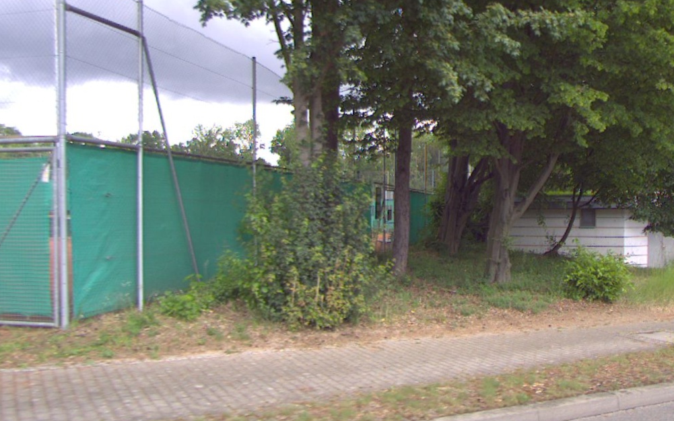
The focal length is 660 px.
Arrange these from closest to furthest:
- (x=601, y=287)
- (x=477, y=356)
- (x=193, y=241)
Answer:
(x=477, y=356) < (x=193, y=241) < (x=601, y=287)

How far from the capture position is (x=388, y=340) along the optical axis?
7.79 meters

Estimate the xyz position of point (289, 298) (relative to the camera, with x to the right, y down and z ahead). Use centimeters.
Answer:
(-55, 103, 805)

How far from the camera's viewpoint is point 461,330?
8.66 metres

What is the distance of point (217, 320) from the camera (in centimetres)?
802

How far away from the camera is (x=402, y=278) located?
11.8 meters

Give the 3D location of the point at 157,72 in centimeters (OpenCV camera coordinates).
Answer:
(-241, -180, 948)

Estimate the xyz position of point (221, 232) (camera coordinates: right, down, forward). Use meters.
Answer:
(-1.91, 0.37, 11.48)

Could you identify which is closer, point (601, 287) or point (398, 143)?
point (601, 287)

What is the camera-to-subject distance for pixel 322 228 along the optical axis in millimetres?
8322

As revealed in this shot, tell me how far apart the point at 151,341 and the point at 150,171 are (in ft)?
10.2

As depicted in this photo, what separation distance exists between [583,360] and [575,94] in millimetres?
3554

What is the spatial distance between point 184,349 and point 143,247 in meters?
2.80

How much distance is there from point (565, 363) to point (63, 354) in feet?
16.5

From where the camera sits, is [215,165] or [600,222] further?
[600,222]

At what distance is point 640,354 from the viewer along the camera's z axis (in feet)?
23.6

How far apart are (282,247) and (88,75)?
2979 millimetres

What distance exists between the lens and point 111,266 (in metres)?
8.81

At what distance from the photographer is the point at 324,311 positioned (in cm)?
819

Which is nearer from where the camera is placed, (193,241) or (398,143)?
(193,241)

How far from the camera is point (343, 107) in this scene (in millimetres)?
10544

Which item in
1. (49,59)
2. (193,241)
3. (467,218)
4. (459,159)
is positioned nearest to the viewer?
(49,59)

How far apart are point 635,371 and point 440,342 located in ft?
7.50
